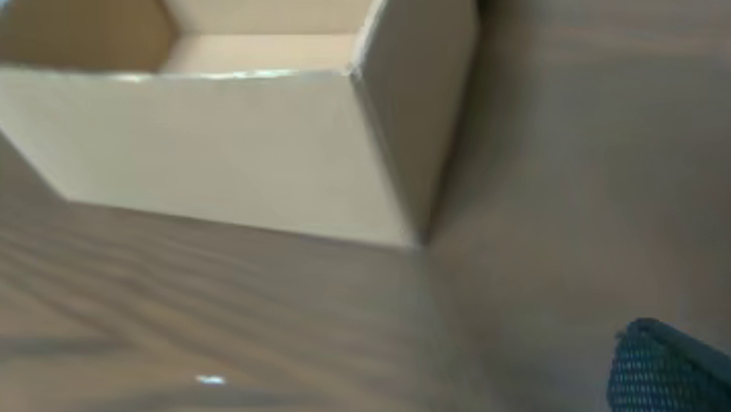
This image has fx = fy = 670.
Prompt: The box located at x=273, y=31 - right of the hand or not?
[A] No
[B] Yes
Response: A

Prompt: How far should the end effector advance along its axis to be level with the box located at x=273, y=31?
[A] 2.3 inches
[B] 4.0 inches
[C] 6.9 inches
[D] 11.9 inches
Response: D

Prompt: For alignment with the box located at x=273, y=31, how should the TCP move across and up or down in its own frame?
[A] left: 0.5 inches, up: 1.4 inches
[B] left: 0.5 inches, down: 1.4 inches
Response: B

